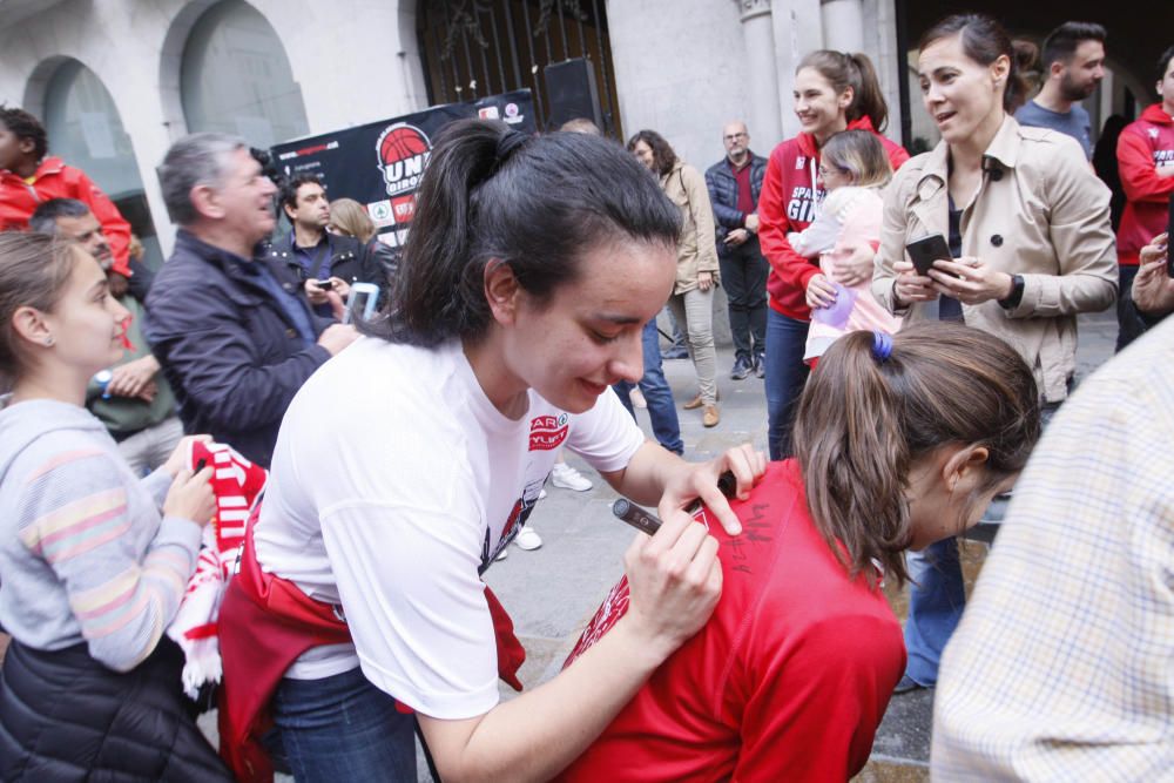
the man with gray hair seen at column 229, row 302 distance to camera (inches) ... 80
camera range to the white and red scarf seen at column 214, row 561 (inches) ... 63
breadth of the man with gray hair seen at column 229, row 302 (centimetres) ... 43
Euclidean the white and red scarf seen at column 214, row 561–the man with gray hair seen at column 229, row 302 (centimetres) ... 65
